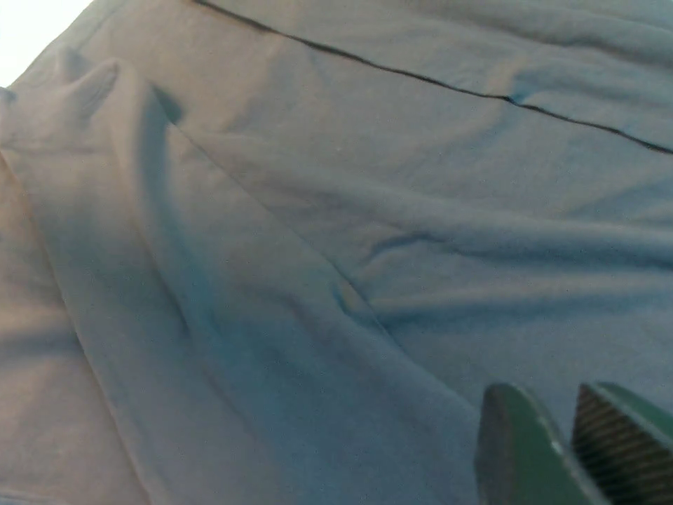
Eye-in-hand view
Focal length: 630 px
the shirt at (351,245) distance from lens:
393 millimetres
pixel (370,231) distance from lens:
396 millimetres
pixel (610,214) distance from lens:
383 millimetres
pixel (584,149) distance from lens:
410 millimetres
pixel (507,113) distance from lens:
430 millimetres
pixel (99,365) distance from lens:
372 millimetres
